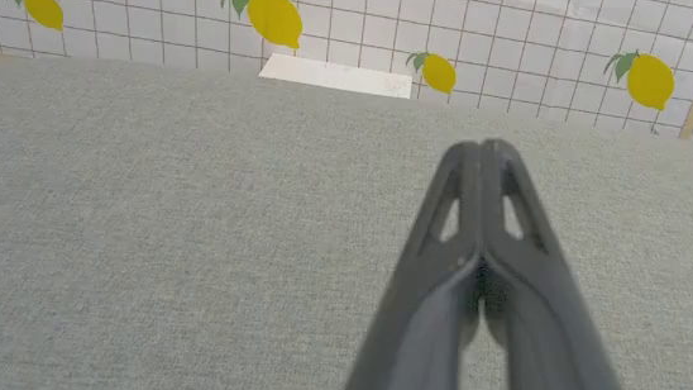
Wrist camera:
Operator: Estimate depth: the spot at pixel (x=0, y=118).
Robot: 0.382m
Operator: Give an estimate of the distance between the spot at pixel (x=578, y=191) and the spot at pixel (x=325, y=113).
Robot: 0.163m
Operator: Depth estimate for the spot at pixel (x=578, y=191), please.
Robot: 0.348m
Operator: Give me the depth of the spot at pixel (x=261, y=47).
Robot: 0.901m
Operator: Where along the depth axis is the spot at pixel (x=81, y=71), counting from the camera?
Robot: 0.433m
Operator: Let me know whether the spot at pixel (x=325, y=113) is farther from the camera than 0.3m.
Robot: Yes
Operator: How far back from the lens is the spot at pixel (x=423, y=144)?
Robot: 0.375m
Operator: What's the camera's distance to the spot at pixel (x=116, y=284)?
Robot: 0.275m
